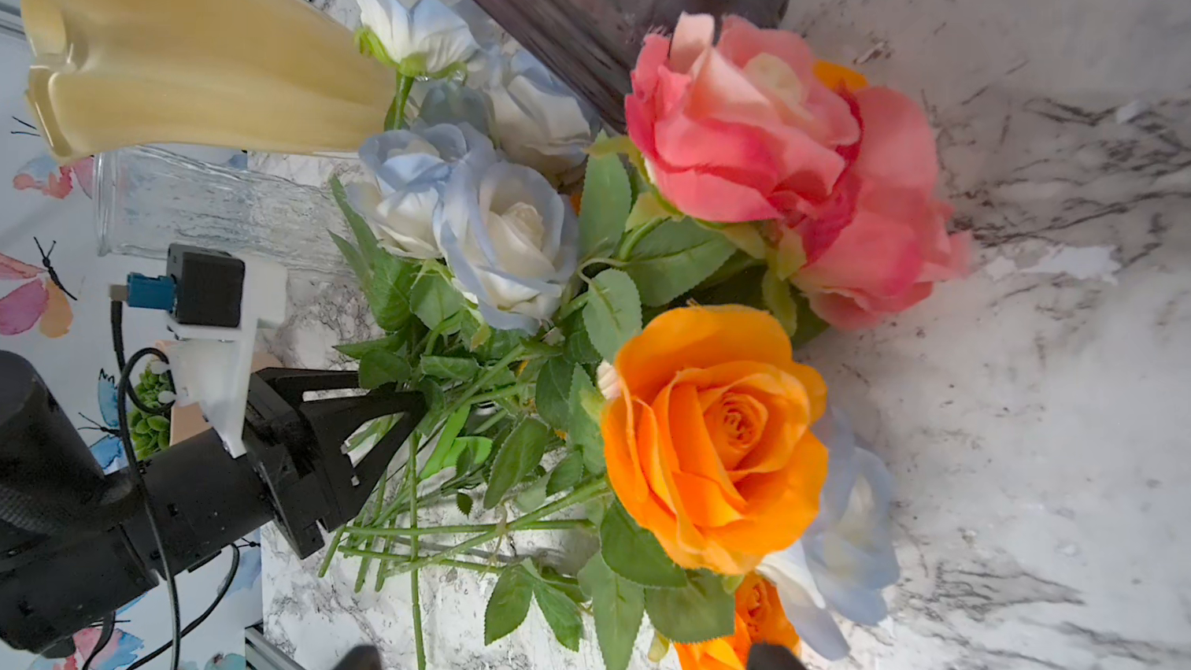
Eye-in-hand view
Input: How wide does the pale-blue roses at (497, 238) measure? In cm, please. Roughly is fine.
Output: ~6 cm.
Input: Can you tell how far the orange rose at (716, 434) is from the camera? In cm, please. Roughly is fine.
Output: ~16 cm.
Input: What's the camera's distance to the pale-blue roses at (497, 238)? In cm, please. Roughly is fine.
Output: ~23 cm.
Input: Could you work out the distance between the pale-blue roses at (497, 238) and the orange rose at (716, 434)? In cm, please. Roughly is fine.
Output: ~12 cm.
